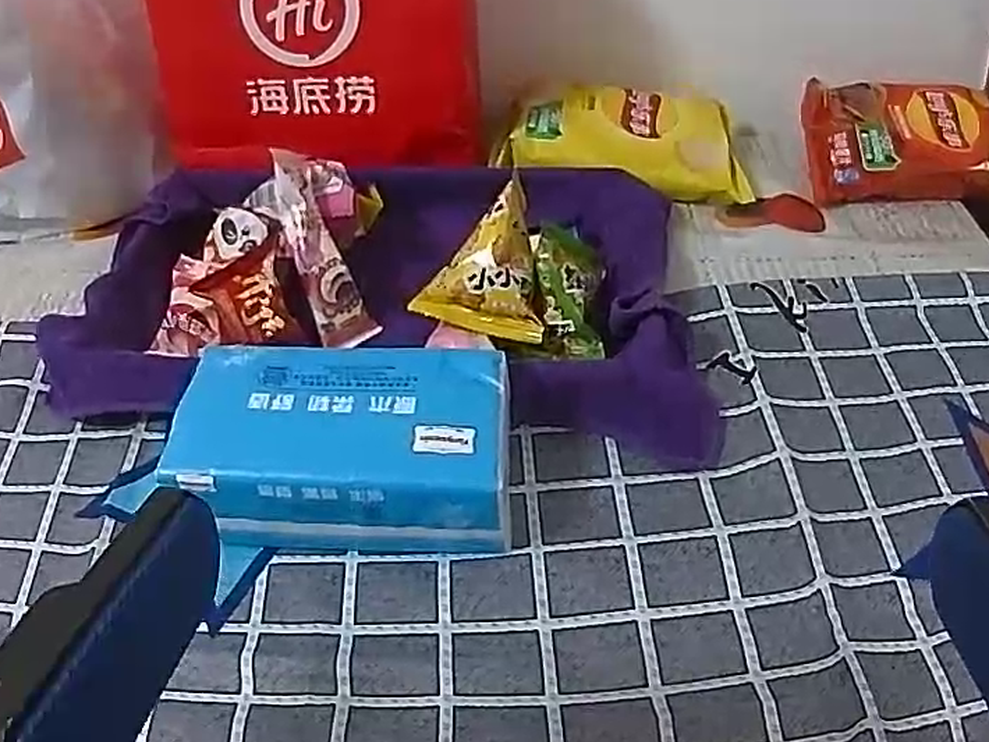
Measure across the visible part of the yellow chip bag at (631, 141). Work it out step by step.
True size ≈ 16.3 cm
Edge pixels: (513, 125), (734, 155)
Apparent size = sqrt((734 - 513)^2 + (155 - 125)^2) = 223 px
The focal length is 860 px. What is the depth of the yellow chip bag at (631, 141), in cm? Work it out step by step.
Depth = focal length * true size / apparent size = 860 * 16.3 / 223 = 62.9 cm
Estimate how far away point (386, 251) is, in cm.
55.8
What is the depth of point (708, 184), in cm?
60.6
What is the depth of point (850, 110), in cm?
65.0
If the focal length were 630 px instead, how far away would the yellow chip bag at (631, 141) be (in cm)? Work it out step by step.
Depth = focal length * true size / apparent size = 630 * 16.3 / 223 = 46.0 cm
